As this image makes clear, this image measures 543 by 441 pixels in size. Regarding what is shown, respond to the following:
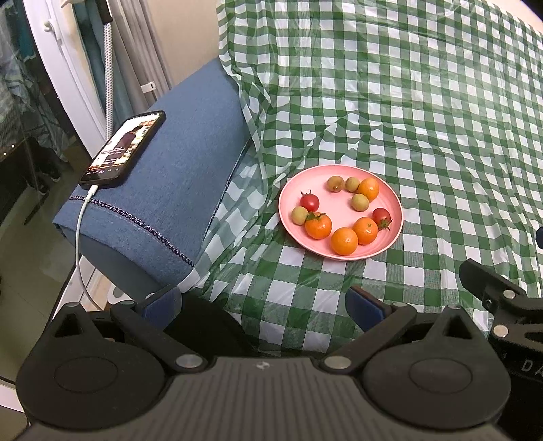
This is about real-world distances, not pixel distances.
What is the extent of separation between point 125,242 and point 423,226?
0.42 metres

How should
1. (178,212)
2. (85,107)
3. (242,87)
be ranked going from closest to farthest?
(178,212) < (242,87) < (85,107)

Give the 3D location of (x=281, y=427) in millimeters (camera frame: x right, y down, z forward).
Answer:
(3, 39, 38)

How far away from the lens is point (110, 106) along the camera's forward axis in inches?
22.86

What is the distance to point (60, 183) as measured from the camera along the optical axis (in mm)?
1292

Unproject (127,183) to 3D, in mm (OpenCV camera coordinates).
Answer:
(-160, -50, 260)

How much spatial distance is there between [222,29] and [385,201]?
58.5cm

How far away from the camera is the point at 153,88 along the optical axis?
67.4cm

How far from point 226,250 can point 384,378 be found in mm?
305

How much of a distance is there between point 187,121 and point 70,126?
826mm

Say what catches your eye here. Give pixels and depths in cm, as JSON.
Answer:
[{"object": "blue sofa armrest", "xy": [176, 163], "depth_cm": 30.4}, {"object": "pink plate", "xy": [339, 197], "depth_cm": 41.0}, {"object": "phone", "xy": [124, 149], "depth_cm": 28.0}, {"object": "checked cloth", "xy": [424, 119], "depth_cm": 51.3}]

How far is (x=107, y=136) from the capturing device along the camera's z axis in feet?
2.02

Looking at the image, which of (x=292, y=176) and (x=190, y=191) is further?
(x=292, y=176)

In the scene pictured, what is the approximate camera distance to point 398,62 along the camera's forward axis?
1.616ft

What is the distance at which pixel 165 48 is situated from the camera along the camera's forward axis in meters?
0.80

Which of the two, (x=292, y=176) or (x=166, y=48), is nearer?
(x=292, y=176)

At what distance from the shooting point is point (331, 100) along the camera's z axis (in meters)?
0.57

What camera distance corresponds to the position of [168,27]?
2.356 feet
